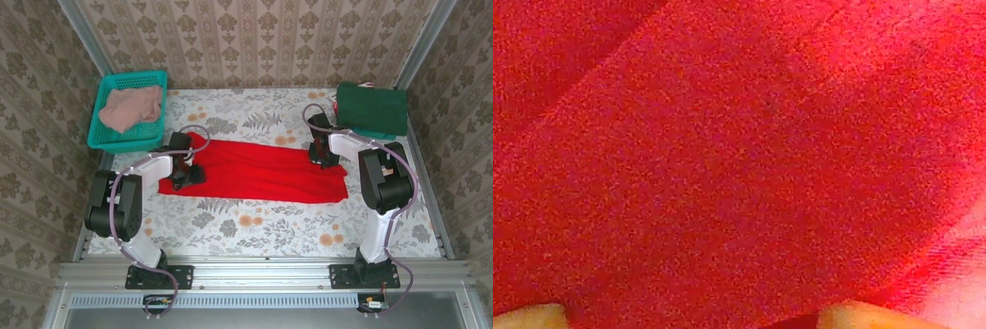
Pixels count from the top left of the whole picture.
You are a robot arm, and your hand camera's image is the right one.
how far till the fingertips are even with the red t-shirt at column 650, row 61 0.005 m
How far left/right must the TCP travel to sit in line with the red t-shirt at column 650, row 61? Left by 0.006 m
